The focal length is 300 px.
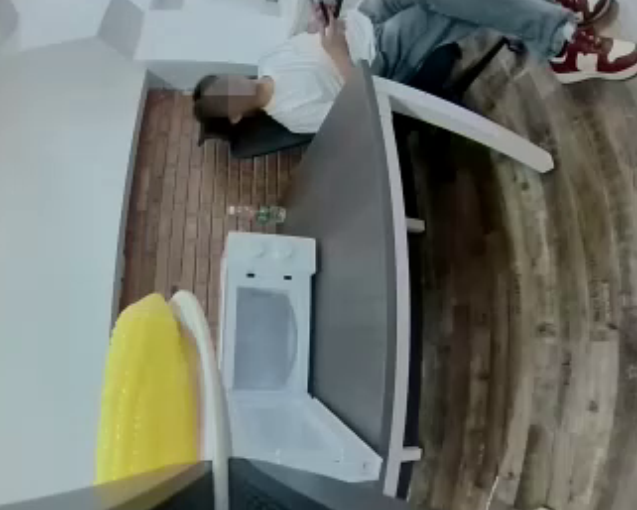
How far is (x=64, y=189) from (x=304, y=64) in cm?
105.6

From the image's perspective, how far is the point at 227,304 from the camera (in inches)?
29.04

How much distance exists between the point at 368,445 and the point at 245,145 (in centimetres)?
107.8

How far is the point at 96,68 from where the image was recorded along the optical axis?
1108mm

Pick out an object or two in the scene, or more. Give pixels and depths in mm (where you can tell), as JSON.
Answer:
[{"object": "plate", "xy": [213, 409]}, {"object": "corn", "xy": [145, 401], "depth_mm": 94}]

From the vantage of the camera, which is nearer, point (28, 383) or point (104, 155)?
point (28, 383)

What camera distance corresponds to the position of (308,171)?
0.985 m

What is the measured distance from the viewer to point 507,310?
3.571 feet

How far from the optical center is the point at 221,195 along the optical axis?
1.312 m

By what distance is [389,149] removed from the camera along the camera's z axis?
0.632 meters

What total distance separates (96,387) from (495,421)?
1508 millimetres

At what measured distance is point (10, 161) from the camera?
0.886m

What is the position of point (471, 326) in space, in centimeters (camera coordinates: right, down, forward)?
(64.3, 27.0, 122.8)

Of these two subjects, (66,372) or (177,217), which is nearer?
(66,372)

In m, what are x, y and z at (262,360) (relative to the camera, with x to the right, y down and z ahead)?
(-0.146, 0.289, 0.783)

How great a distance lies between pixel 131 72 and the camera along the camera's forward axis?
118.7 centimetres

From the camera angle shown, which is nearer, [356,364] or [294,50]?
[356,364]

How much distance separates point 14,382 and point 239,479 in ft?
4.320
